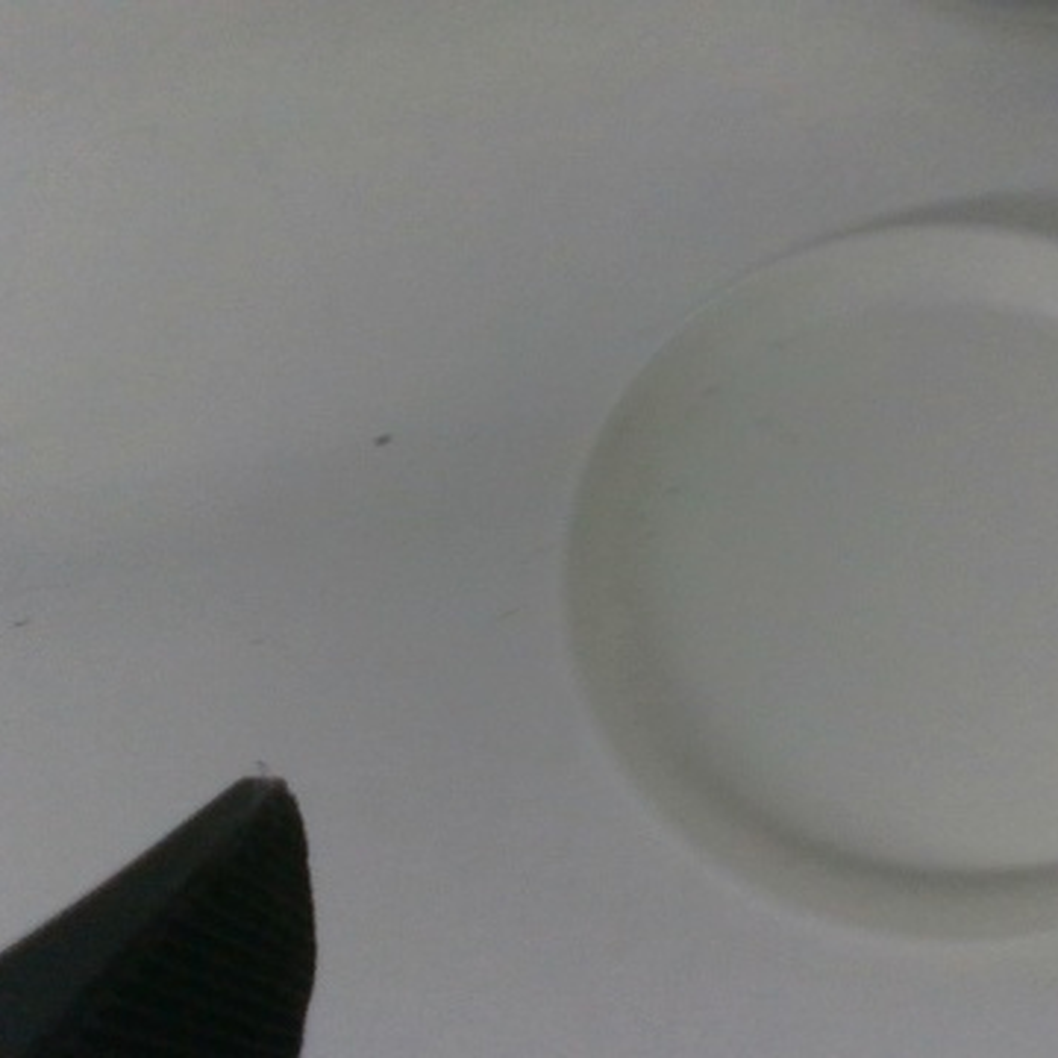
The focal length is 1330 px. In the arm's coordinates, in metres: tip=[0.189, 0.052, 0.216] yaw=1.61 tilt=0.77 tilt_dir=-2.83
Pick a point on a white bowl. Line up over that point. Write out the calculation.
White bowl: at (956, 574)
Going straight down, the gripper lands at: (898, 998)
Gap right in the picture ~ 0.022 m
Gap up in the picture ~ 0.101 m
Picture right, in the arm's axes = (cos(yaw), sin(yaw)) = (cos(1.61), sin(1.61)) = (-0.039, 0.999)
Picture up, in the arm's axes = (-sin(yaw), cos(yaw)) = (-0.999, -0.039)
Move = gap right * picture right + gap up * picture up = 0.022 * (-0.039, 0.999) + 0.101 * (-0.999, -0.039) = (-0.102, 0.018) m
Target = tip + move = (0.189, 0.052) + (-0.102, 0.018) = (0.087, 0.070) m
Length of the move = sqrt((-0.102)**2 + 0.018**2) = 0.104 m
Already lined up (within 0.02 m)? 0.104 >= 0.02, so no
